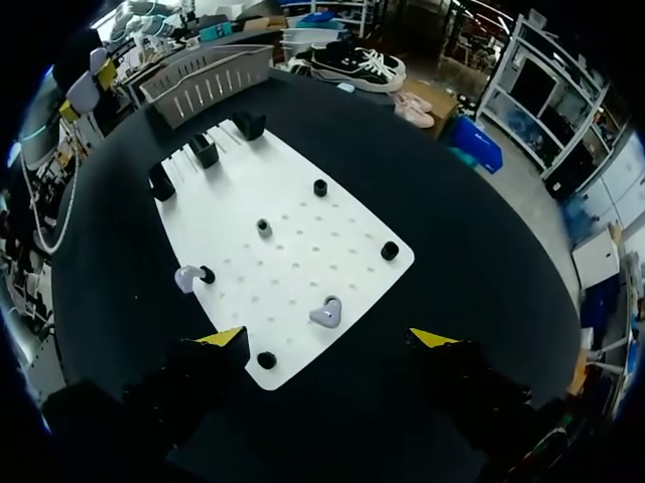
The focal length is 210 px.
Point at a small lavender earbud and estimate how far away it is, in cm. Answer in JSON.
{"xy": [325, 313], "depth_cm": 11.6}
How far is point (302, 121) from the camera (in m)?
0.244
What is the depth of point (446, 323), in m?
0.151
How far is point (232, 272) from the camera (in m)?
0.156
